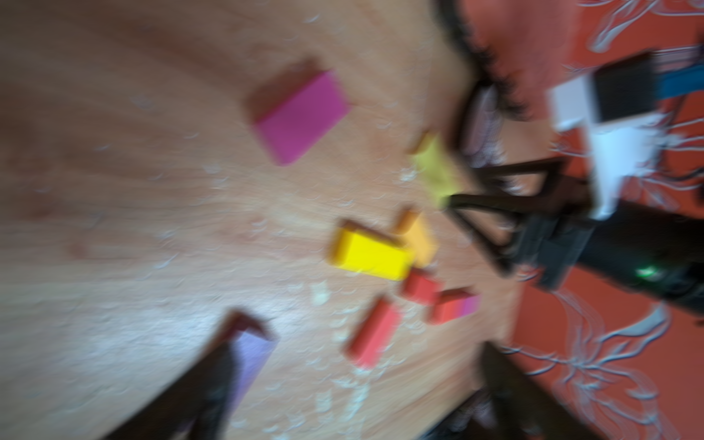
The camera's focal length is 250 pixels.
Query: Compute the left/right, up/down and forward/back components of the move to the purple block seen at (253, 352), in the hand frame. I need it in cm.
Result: 6.6 left; 5.9 down; 4.1 forward
